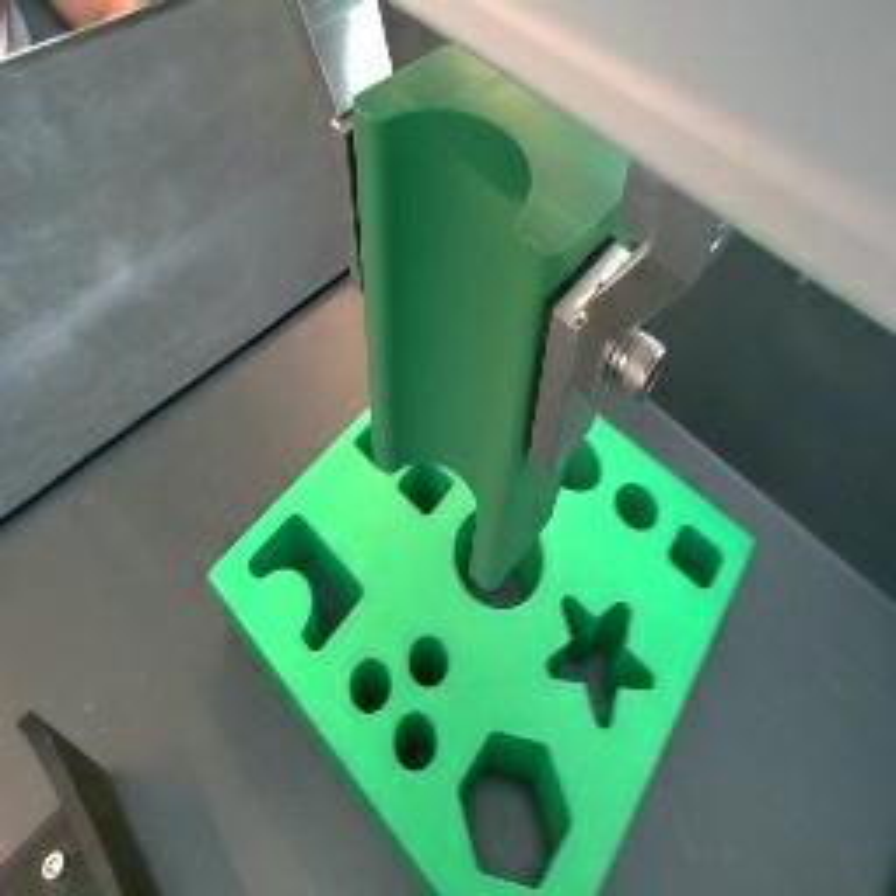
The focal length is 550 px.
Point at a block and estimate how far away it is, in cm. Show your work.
Pixel: (551, 698)
Edges: (350, 783), (664, 469)
Span in the image = √((664 − 350)² + (783 − 469)²) = 444 px
Physical span ≈ 23.5 cm
Distance = focal length × physical span / span in the image = 550 × 23.5 / 444 = 29.1 cm
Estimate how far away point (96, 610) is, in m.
0.352
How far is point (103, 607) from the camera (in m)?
0.352
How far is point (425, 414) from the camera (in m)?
0.179
